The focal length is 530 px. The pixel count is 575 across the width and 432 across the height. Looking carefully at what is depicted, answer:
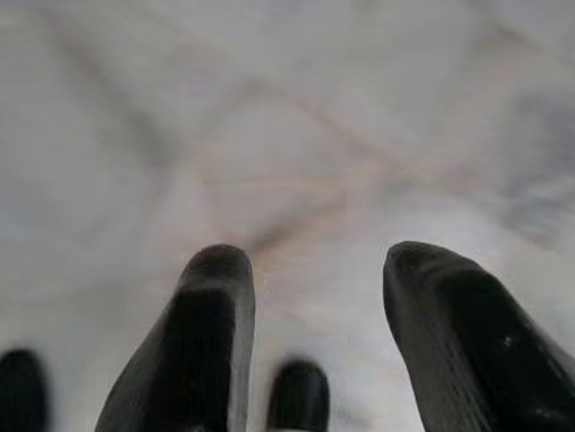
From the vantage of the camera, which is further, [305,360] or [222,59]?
[222,59]

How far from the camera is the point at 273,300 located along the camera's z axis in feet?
2.150

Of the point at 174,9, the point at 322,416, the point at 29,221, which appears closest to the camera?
the point at 322,416

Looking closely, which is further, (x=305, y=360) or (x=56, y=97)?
(x=56, y=97)

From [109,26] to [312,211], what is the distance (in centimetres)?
40.2

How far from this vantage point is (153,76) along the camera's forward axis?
29.29 inches

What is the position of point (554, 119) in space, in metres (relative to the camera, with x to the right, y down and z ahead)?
(0.378, -0.136, 0.763)

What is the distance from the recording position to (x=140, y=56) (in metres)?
0.750

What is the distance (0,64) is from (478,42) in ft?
2.279

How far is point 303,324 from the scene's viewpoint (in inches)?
25.66

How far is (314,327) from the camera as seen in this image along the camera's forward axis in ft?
2.138

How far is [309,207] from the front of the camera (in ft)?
2.260

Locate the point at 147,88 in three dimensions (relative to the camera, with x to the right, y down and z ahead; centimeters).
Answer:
(-19.9, -18.0, 74.0)

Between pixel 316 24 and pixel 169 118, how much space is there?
25.5 centimetres

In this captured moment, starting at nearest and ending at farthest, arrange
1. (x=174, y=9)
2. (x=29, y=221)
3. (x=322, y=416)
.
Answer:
(x=322, y=416), (x=29, y=221), (x=174, y=9)

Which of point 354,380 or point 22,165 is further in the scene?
point 22,165

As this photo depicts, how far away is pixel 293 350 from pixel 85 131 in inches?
16.22

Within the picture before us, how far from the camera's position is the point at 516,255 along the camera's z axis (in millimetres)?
690

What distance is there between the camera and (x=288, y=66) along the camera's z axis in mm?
755

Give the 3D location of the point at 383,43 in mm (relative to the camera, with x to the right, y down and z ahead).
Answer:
(138, -248, 771)

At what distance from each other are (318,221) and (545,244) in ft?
0.986

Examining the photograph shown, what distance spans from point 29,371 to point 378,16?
25.92 inches

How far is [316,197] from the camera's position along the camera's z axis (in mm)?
694
